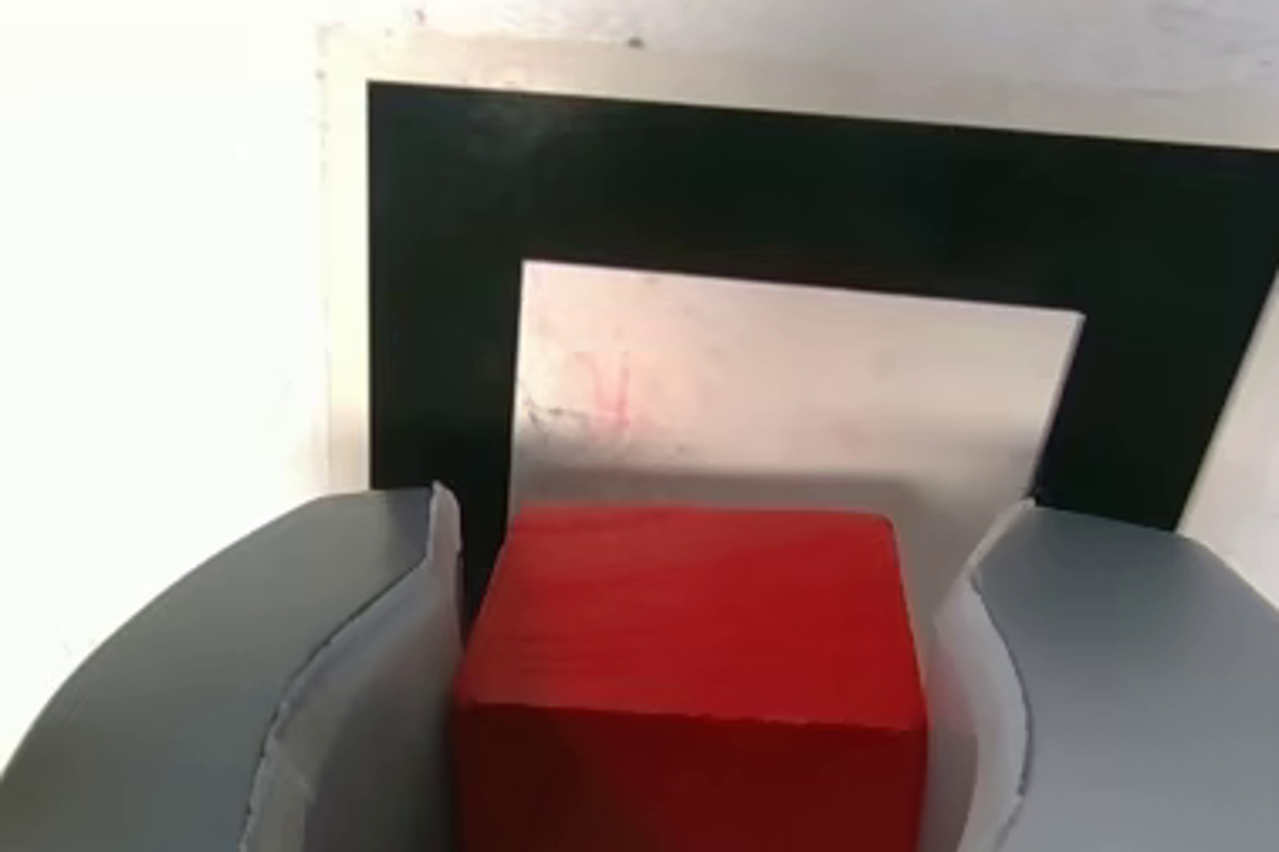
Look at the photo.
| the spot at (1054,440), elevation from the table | 0 cm |
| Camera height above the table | 15 cm |
